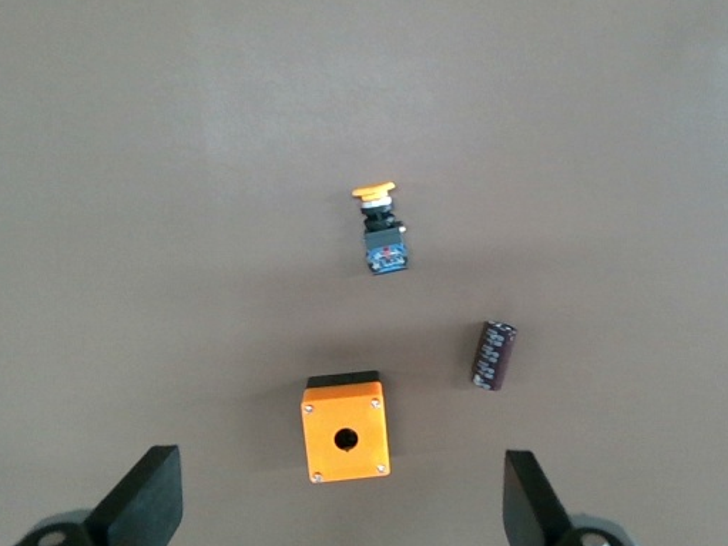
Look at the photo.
For this image, determine the depth of pixel <201, 529>. Answer in inches. Return JSON. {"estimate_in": 22.7}
What's the z-distance of pixel <668, 284> from the camera? Answer in inches. Return JSON. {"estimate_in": 21.1}
How far is pixel <215, 280> to pixel <201, 529>? Answer in inches. Return JSON. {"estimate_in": 10.4}
What's the z-distance of pixel <695, 541> from the camera? Answer in inches. Return JSON. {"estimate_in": 23.2}
Taking depth into account, what's the distance between pixel <322, 136> and pixel <695, 541>? Answer in inches. Return JSON. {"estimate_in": 23.1}
how far between pixel <668, 284> and pixel <517, 394>
Answer in inches. Return JSON. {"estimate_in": 7.3}
Less than 8.8 inches between the lens and pixel <215, 280>? Return JSON. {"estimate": false}
Is pixel <322, 136> in excess of 8.3 inches from the lens? Return JSON. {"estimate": true}
